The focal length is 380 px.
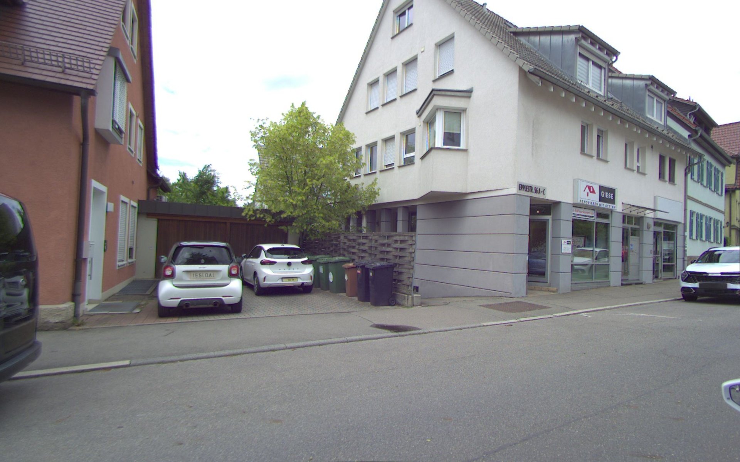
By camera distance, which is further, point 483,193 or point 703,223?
point 703,223

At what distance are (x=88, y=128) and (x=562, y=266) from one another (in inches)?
526

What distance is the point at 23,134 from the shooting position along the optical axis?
247 inches

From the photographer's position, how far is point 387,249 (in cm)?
1038

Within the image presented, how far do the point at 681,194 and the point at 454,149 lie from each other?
14.2 m

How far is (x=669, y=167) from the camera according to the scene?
18197mm

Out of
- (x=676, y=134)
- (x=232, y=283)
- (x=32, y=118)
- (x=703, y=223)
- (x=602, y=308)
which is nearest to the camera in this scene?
(x=32, y=118)

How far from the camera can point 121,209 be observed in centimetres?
1154

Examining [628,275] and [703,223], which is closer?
[628,275]

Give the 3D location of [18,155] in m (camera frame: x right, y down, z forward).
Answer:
(-5.82, -1.23, 6.24)

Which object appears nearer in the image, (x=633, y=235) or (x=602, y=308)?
(x=602, y=308)

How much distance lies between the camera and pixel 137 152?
1358 cm

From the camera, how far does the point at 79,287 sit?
7638 millimetres

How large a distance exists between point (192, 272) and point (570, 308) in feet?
28.7

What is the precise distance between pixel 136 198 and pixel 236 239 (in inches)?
145

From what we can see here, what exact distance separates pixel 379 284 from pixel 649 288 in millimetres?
10505

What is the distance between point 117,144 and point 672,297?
1685cm

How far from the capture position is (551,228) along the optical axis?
41.1ft

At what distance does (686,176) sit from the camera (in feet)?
64.4

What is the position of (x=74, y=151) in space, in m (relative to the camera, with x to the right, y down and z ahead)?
(-5.48, -1.45, 6.98)

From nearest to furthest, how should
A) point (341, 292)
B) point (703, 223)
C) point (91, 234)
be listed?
1. point (91, 234)
2. point (341, 292)
3. point (703, 223)

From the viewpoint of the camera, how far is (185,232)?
47.3ft

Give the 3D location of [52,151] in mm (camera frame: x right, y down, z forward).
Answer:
(-5421, -1339, 6423)
